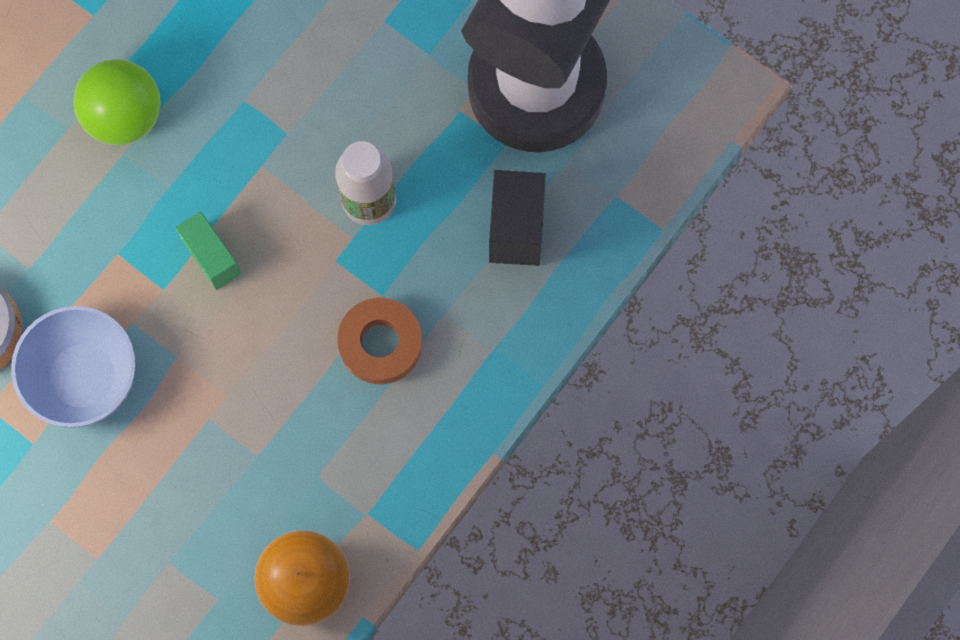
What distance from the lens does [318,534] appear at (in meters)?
1.565

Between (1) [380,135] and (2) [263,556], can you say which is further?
(1) [380,135]

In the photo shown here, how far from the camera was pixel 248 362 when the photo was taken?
1643mm

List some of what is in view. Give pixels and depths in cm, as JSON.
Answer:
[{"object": "block", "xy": [517, 217], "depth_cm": 160.4}]

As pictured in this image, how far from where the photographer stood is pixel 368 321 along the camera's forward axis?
1.632m

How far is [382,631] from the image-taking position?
253.2cm

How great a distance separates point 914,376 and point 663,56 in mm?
1035

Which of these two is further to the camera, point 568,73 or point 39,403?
point 39,403

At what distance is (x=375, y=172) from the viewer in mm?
1574

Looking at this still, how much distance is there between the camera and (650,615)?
253.6 centimetres

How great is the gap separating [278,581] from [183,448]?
159mm

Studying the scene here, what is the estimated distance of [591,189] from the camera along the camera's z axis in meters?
1.677

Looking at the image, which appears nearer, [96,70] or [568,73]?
[568,73]

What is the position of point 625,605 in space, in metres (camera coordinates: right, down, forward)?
(0.185, 0.363, 2.539)

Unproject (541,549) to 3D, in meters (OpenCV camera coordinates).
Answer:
(0.079, 0.294, 2.556)

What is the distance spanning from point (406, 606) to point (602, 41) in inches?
41.16

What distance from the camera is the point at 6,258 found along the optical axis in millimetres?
1665

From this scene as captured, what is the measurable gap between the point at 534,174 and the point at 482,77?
0.354 ft
